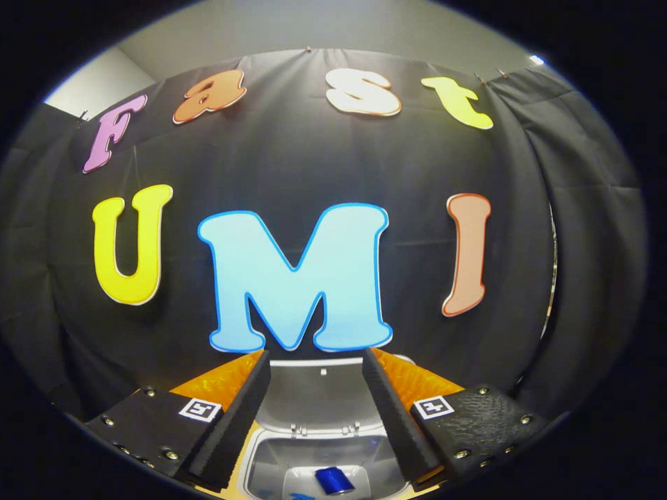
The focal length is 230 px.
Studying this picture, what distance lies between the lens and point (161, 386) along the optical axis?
0.347 metres

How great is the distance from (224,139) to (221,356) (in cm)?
45.8

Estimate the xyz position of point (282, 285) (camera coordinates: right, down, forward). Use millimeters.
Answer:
(-75, 59, 329)

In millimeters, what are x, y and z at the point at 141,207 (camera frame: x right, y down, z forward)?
(-356, -104, 313)

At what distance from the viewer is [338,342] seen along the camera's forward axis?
34.2 cm

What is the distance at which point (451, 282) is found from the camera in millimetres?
369

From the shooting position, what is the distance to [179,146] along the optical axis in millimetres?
329

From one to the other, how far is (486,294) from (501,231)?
14.9cm

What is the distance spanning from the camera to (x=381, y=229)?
344 millimetres

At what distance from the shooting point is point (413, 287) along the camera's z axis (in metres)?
0.361

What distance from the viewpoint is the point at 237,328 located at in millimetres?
329

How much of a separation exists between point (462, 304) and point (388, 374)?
1.169 ft

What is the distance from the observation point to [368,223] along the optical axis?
13.40 inches

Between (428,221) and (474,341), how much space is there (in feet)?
1.027

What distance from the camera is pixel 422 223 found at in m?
0.357

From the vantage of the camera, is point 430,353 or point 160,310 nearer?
point 160,310

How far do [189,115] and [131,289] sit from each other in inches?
16.71

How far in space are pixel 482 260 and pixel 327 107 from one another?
434 mm

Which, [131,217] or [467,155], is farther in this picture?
[467,155]

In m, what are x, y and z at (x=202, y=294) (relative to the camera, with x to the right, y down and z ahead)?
(-0.218, 0.080, 0.332)
